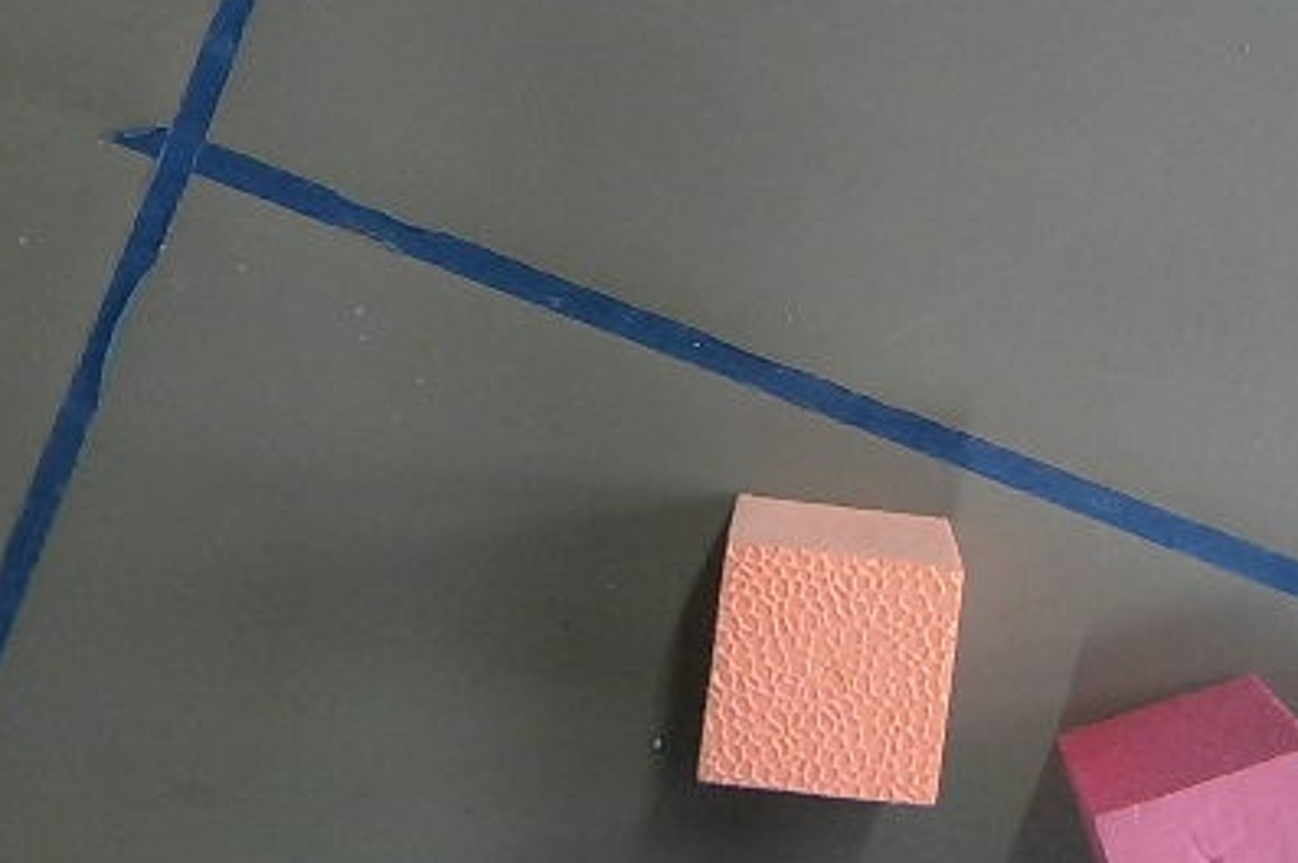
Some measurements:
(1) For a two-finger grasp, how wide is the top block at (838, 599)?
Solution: 5.7 centimeters.
